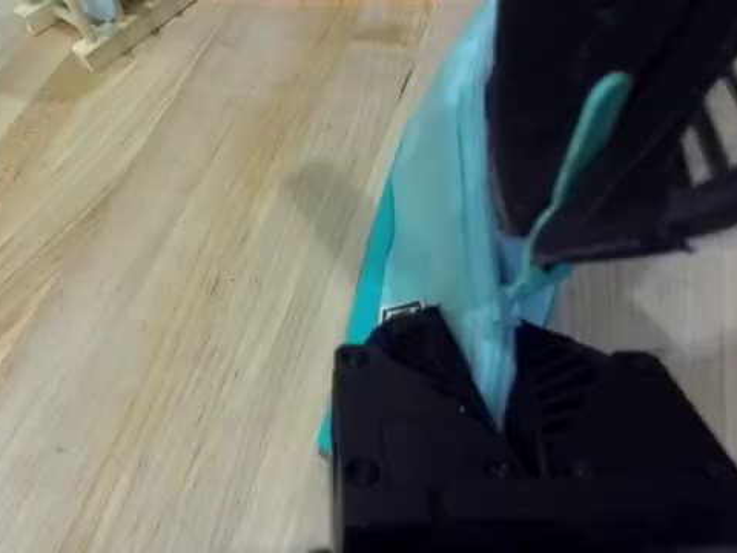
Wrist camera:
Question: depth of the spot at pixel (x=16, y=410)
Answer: ~0.244 m

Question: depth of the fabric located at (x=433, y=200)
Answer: ~0.196 m

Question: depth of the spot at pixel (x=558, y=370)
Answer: ~0.162 m

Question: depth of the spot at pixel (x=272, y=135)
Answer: ~0.330 m

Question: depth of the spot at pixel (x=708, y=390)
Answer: ~0.254 m

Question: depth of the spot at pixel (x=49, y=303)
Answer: ~0.273 m

